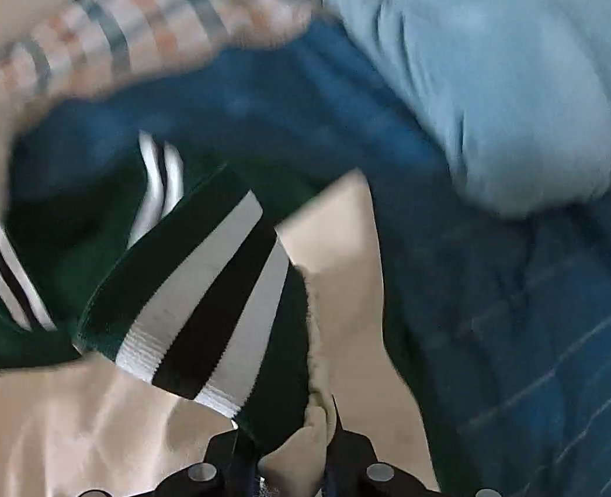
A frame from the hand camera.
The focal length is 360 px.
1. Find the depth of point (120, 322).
6 cm.
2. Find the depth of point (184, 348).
7 cm.
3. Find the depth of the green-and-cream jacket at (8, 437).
15 cm.
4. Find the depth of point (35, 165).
27 cm.
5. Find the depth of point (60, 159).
27 cm.
